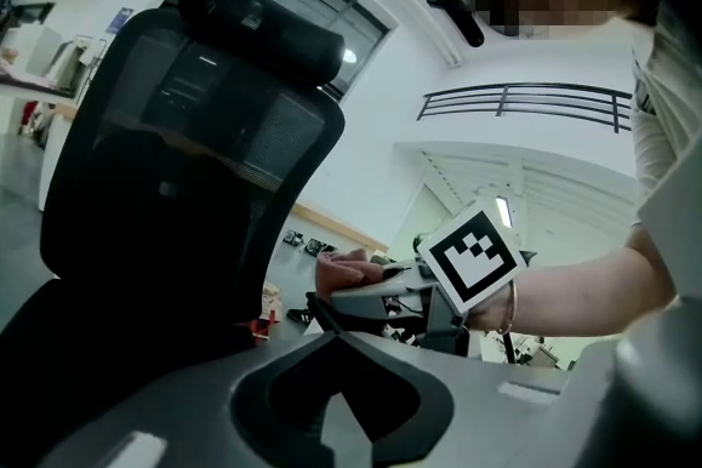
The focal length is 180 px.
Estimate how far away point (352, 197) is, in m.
3.077
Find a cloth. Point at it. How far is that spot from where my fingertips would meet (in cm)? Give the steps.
Where the fingertips would meet: pixel (349, 329), depth ≈ 11.0 cm
Cloth: pixel (338, 272), depth ≈ 20.5 cm
Ahead = object depth − fingertip depth = 20.5 − 11.0 = 9.5 cm
Right of the fingertips ≈ -0.5 cm
Down from the fingertips ≈ -2.3 cm
Straight-line distance = √(ahead² + right² + down²) = √(9.5² + (-0.5)² + (-2.3)²) = 9.8 cm
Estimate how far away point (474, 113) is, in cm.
197.4
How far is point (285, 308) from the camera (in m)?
1.277
